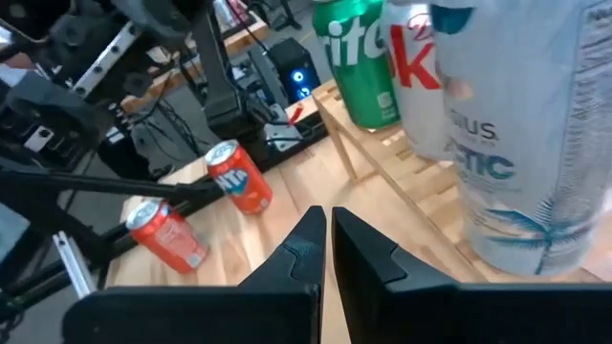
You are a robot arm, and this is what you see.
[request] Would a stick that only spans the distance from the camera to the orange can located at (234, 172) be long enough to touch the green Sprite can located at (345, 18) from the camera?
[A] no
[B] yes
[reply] B
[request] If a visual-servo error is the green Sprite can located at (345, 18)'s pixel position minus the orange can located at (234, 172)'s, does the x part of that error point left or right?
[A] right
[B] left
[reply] A
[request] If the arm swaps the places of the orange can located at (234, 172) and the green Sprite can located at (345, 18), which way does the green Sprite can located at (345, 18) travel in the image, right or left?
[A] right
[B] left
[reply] B
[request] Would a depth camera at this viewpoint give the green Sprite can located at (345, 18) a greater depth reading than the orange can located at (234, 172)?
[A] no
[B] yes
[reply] A
